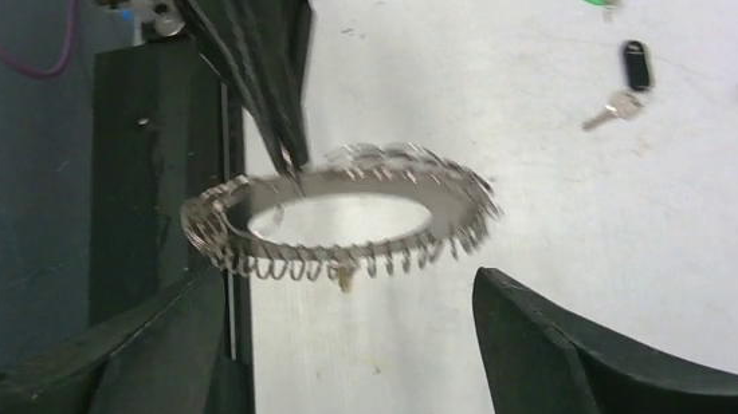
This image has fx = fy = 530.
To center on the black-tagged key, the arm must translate right.
